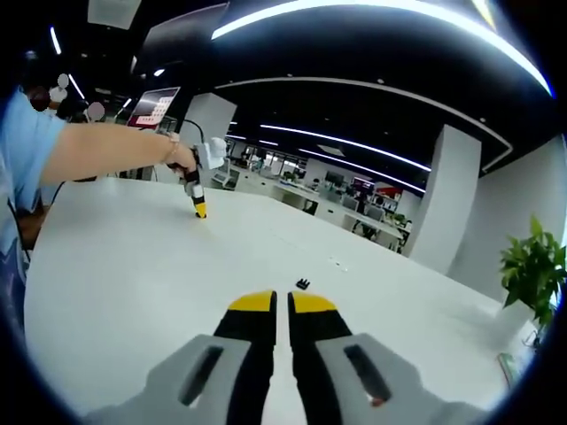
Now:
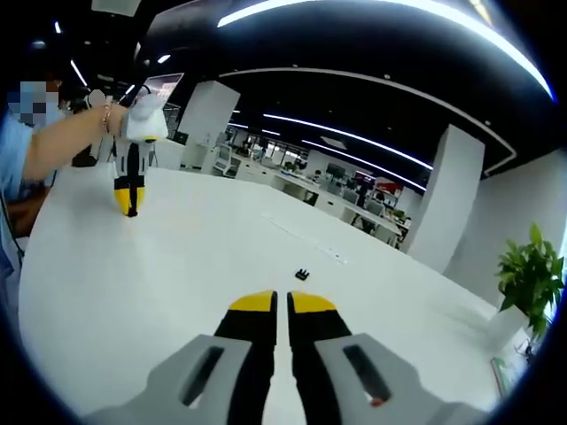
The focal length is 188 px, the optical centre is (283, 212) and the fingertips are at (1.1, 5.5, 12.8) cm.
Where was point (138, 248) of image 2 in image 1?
[139, 257]
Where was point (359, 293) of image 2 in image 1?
[360, 299]
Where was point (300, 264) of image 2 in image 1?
[300, 272]
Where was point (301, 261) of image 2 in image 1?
[301, 269]
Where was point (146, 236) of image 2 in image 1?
[148, 247]
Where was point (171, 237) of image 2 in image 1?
[173, 249]
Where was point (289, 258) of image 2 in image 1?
[289, 266]
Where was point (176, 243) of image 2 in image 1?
[179, 255]
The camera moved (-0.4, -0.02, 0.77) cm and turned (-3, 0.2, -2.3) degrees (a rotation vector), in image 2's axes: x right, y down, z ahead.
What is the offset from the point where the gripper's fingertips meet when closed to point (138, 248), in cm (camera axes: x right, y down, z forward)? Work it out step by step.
In image 1: (139, 257)
Lens distortion: too large to triangulate
Estimated depth ≈ 19.8 cm
Right of the camera ≈ -20.0 cm
Down from the camera ≈ 4.9 cm
From the fingertips = (right, down, depth) - fingertips = (-20.0, 4.9, 19.8) - (1.1, 5.5, 12.8) = (-21.1, -0.6, 7.0) cm
If I closed now, would that point be between the fingertips? no
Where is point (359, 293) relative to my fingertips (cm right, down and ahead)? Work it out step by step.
In image 1: (360, 299)
Lens distortion: too large to triangulate
Estimated depth ≈ 31.6 cm
Right of the camera ≈ 14.6 cm
Down from the camera ≈ 15.6 cm
From the fingertips = (right, down, depth) - fingertips = (14.6, 15.6, 31.6) - (1.1, 5.5, 12.8) = (13.5, 10.1, 18.8) cm
If I closed now, would that point be between the fingertips? no
